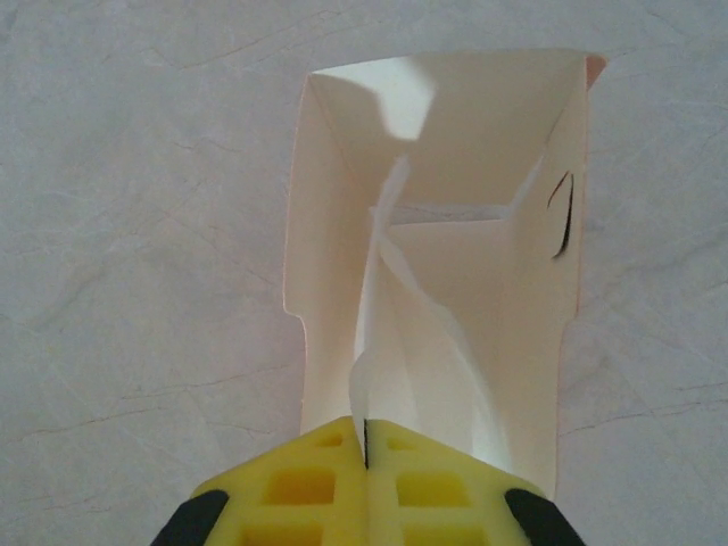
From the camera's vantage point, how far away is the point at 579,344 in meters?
0.174

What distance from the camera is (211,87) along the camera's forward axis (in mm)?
204

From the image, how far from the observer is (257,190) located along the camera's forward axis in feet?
0.643

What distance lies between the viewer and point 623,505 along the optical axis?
166 mm

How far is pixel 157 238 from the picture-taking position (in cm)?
19.8

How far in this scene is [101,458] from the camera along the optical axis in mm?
188

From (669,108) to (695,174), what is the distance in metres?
0.029

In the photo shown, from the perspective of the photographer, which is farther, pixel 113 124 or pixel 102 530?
pixel 113 124

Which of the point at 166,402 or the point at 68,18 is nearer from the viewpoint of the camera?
the point at 166,402

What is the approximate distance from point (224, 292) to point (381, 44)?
130 millimetres

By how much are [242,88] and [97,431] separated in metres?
0.164

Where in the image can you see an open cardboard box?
(325, 228)

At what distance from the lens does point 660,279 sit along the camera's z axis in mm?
174

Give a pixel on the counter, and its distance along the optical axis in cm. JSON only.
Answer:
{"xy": [137, 228], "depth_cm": 20.0}

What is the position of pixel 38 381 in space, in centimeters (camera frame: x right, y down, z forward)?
(-14.2, 4.7, 19.6)

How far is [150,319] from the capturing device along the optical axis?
19.4 centimetres

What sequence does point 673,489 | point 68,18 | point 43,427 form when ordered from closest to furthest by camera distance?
1. point 673,489
2. point 43,427
3. point 68,18

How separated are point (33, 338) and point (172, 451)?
82 mm

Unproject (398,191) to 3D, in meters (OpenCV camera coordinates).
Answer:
(0.016, -0.032, 0.174)

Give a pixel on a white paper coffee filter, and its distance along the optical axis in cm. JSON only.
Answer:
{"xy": [415, 341], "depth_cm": 17.9}
